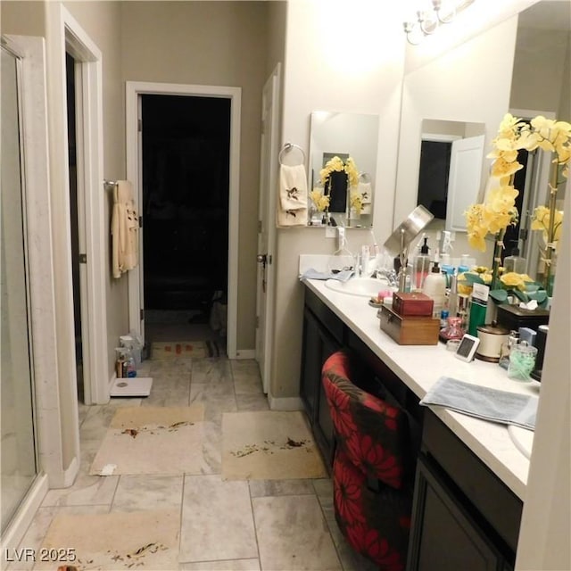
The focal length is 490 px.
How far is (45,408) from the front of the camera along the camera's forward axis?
2.13m

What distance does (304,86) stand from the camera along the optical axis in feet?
9.18

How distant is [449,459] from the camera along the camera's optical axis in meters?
1.19

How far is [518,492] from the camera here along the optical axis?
90cm

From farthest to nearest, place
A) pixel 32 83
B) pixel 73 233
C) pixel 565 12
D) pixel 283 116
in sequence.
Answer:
pixel 73 233 → pixel 283 116 → pixel 32 83 → pixel 565 12

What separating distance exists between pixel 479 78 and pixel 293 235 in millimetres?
1278

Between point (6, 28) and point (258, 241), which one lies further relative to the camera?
point (258, 241)

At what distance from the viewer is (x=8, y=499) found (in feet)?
6.30

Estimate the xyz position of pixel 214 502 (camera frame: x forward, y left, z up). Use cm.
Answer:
(217, 31, -96)

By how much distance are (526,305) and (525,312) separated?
49 mm

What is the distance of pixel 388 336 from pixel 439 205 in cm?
95

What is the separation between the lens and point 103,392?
310cm

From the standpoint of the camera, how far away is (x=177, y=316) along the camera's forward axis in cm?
528

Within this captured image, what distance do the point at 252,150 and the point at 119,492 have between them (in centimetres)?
255

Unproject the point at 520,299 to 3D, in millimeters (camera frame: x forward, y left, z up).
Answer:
(1600, -762, -45)

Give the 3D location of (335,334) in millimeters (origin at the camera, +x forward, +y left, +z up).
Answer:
(2320, -233, -228)

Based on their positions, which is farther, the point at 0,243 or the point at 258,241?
the point at 258,241

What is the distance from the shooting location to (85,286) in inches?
114

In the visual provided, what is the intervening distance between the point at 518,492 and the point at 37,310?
1.87 meters

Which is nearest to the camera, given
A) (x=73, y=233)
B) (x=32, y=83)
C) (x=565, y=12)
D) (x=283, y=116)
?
(x=565, y=12)

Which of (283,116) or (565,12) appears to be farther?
(283,116)

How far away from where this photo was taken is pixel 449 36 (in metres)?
2.37

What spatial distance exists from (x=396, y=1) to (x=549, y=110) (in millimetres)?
1590
